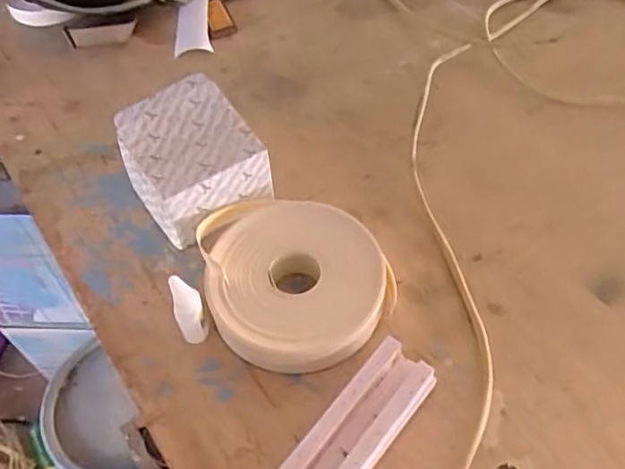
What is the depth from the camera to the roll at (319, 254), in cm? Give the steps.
Opposite edges: (203, 288), (397, 288)
Real size across the line of sight ≈ 20.0 cm
Size in pixels = 397 - 203 = 194 px
Focal length ≈ 600 px
Depth = focal length * real size / size in pixels = 600 * 20.0 / 194 = 61.9 cm
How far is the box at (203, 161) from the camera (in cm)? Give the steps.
Opposite edges: (116, 113), (194, 242)
Real size across the line of sight ≈ 17.2 cm
Size in pixels = sqrt((194 - 116)^2 + (242 - 113)^2) = 151 px
Depth = focal length * real size / size in pixels = 600 * 17.2 / 151 = 68.3 cm
